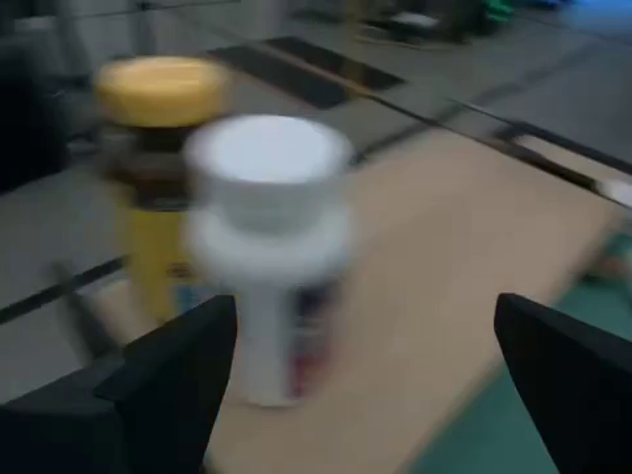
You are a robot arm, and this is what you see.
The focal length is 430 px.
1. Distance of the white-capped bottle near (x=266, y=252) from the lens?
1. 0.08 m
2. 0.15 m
2
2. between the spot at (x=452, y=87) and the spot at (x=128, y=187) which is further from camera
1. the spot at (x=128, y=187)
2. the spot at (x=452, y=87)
2
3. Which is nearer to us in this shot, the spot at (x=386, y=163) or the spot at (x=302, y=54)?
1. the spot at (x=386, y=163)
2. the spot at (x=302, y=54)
1
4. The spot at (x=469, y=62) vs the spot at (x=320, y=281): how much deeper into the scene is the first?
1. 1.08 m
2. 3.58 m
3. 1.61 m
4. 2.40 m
2
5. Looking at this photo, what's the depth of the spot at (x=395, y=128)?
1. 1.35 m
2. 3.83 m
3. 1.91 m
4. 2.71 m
4
